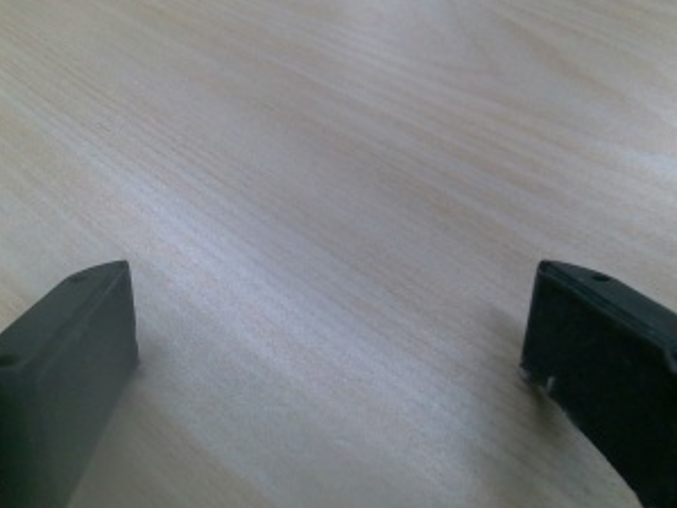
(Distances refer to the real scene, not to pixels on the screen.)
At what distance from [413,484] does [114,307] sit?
6.4cm

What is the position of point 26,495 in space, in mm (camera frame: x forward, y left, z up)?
(56, 38, -30)

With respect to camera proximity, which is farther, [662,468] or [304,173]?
[304,173]

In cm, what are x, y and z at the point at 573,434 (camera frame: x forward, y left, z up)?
(10.2, -4.7, -3.6)

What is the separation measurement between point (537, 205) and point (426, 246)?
0.104ft

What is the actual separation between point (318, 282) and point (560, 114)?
3.41 inches

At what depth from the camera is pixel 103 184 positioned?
121mm

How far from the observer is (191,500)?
0.09 meters

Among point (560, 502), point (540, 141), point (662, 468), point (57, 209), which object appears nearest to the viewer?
point (662, 468)

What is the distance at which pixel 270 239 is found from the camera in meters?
0.12

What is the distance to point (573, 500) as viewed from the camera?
0.10m

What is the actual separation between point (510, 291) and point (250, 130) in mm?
78

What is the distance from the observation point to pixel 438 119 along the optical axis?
14.1 centimetres

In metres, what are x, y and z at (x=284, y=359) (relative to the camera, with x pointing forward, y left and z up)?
(0.104, 0.012, -0.022)

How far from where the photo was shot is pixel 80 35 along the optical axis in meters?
0.15

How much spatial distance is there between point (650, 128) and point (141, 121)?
141mm

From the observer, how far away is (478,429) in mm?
101

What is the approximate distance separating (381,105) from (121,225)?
0.08m

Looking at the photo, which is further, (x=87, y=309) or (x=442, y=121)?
(x=442, y=121)

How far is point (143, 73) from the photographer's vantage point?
14.1 cm

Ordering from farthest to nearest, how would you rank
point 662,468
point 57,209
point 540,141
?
point 540,141 → point 57,209 → point 662,468

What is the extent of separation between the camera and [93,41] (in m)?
0.15

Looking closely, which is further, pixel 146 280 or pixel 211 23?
pixel 211 23
